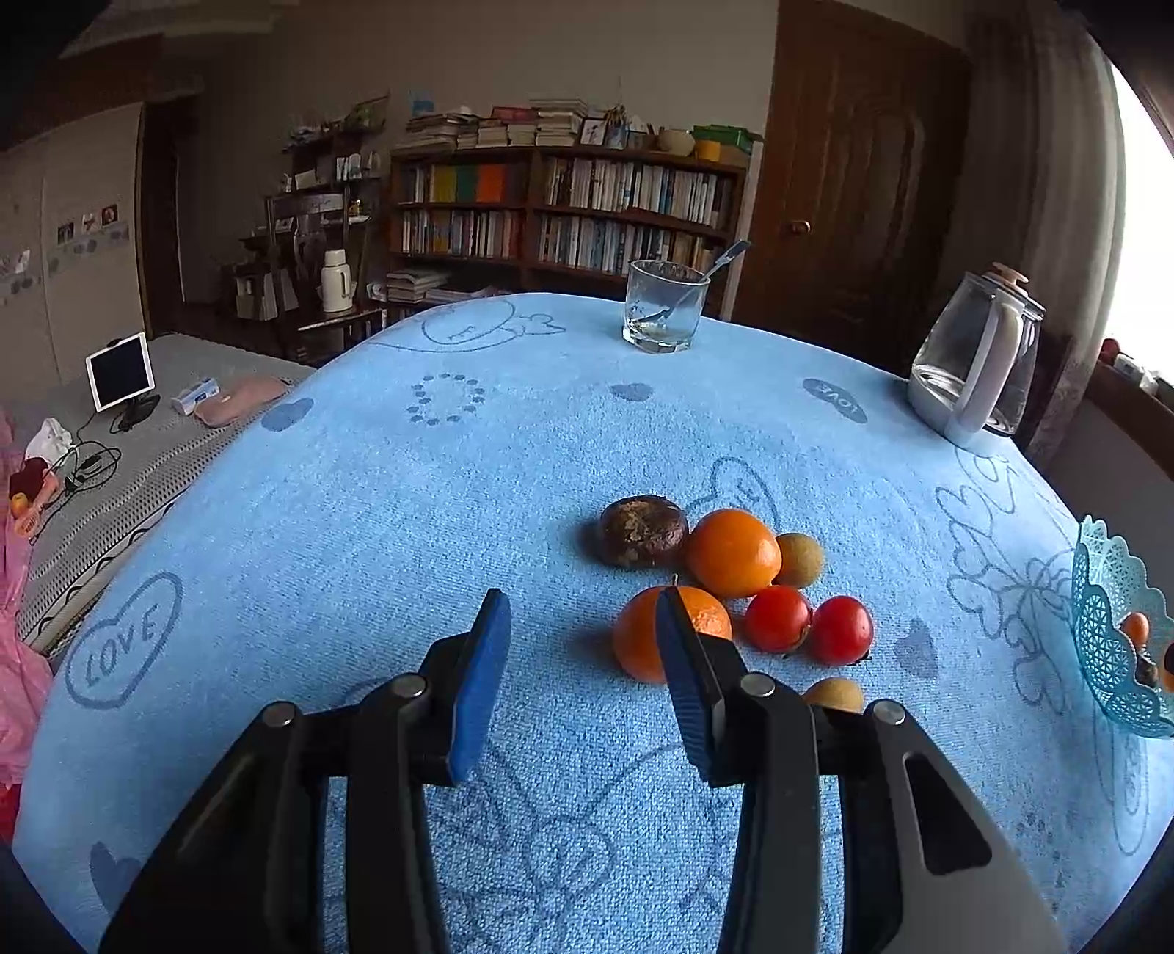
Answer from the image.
**If both were identical tools, which would look smaller to this wrist camera, the bookcase or the dark fruit at [637, 531]?**
the bookcase

**Is a rightward move in the image the correct choice for getting from the bookcase to the small tan fruit at [833, 693]?**
yes

**Rotate this picture by 180°. Which side is the dark fruit at [637, 531] on relative to the small tan fruit at [833, 693], left or right?**
right

